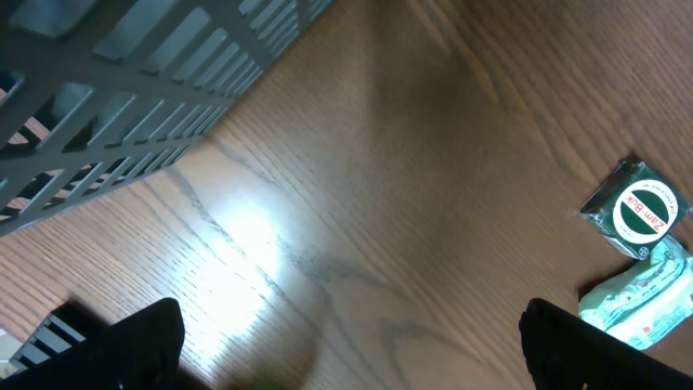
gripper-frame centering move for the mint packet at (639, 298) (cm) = 25 to the right and 14 down
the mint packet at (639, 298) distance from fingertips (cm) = 33
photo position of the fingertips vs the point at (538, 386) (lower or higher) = higher
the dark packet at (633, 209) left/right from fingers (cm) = 24 to the right
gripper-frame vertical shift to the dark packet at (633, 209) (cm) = 7 down
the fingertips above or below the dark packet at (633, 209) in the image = below
